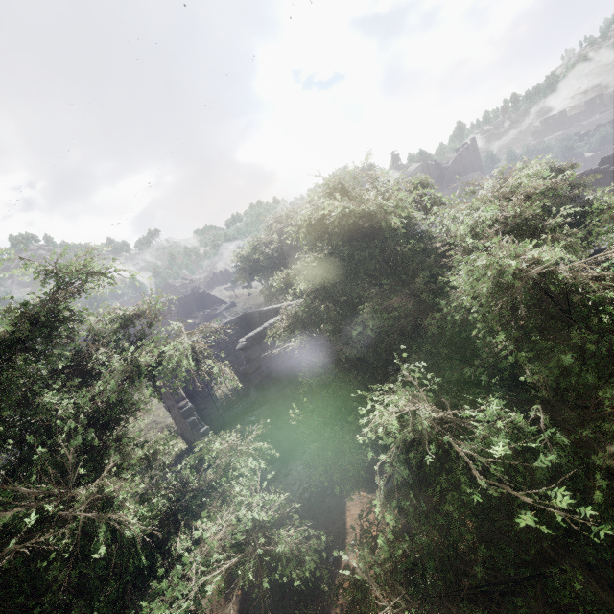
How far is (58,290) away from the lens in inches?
172

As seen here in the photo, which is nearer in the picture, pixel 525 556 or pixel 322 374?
pixel 525 556

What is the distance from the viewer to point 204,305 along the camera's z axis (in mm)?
56250

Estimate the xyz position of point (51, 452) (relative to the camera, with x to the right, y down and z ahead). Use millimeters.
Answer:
(-3790, 2155, 4551)

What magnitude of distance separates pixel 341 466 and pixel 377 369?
2.61 metres

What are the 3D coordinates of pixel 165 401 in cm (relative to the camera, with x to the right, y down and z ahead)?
(-645, 430, 1398)

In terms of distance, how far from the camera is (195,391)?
15070 millimetres

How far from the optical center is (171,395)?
12.9 meters

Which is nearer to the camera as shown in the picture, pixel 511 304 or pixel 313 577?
pixel 511 304

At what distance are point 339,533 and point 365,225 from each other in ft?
26.1

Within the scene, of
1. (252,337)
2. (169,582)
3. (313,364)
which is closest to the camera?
(169,582)

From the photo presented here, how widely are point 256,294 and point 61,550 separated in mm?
54019

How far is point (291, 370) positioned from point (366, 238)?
7.57 metres

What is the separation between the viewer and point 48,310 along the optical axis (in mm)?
4410

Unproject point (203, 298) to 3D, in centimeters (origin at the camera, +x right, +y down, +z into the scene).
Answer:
(-1864, -147, 5550)

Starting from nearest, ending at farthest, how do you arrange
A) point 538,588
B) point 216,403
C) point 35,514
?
1. point 538,588
2. point 35,514
3. point 216,403

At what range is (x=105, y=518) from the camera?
2980 mm

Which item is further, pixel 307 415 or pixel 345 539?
pixel 345 539

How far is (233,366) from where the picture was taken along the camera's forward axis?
654 inches

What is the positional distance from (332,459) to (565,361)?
3749 mm

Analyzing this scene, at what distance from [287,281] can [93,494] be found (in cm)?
483

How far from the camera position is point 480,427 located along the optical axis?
218 cm

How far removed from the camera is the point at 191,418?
12812 millimetres
